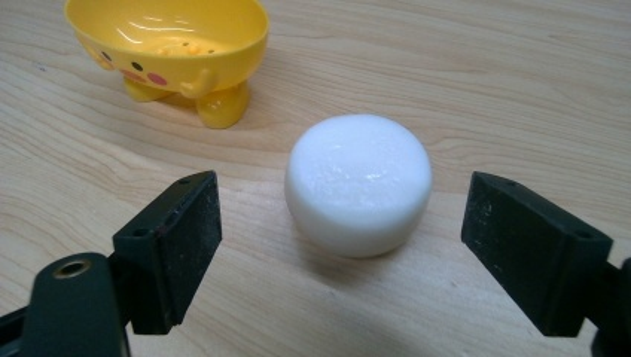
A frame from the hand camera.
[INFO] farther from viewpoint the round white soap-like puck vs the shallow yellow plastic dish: the shallow yellow plastic dish
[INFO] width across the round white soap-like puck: 2.4 inches
